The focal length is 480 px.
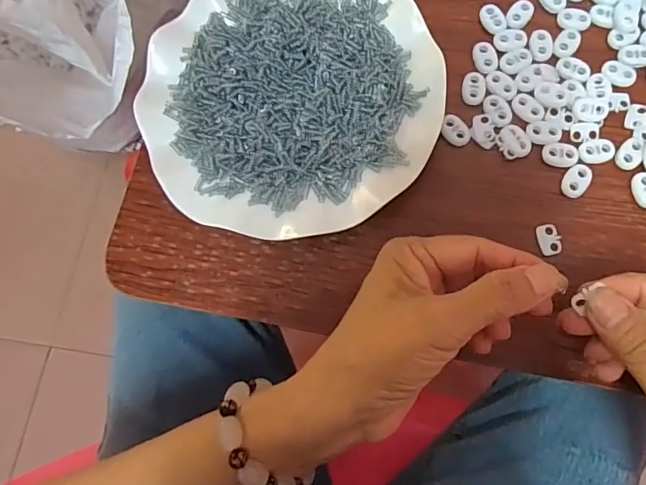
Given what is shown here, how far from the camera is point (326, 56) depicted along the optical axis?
0.987 feet

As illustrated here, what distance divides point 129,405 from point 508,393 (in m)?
0.300

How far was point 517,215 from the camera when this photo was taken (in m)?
0.286

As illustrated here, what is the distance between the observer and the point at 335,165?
29.1cm

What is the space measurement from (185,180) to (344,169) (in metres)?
0.095

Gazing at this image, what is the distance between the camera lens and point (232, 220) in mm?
288

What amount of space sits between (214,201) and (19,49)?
0.503 meters

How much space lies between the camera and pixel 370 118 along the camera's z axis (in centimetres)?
29.2

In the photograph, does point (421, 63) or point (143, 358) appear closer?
point (421, 63)

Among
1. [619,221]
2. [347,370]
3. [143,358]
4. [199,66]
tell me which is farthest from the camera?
[143,358]

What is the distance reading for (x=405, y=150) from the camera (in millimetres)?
285

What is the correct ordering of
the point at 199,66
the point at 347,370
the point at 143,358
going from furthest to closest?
the point at 143,358 → the point at 199,66 → the point at 347,370

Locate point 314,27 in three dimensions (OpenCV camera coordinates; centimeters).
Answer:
(-0.6, -14.0, 30.4)

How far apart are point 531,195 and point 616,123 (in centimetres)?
7.6

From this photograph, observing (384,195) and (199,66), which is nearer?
(384,195)

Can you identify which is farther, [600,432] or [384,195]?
[600,432]

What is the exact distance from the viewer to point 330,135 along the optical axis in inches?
11.63

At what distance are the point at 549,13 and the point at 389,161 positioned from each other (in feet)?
0.523

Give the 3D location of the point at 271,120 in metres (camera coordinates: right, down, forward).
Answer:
(-0.032, -0.077, 0.302)

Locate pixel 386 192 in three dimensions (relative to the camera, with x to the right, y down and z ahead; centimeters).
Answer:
(3.8, -3.0, 28.0)

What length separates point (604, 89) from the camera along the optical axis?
280 millimetres

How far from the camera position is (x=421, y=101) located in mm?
288
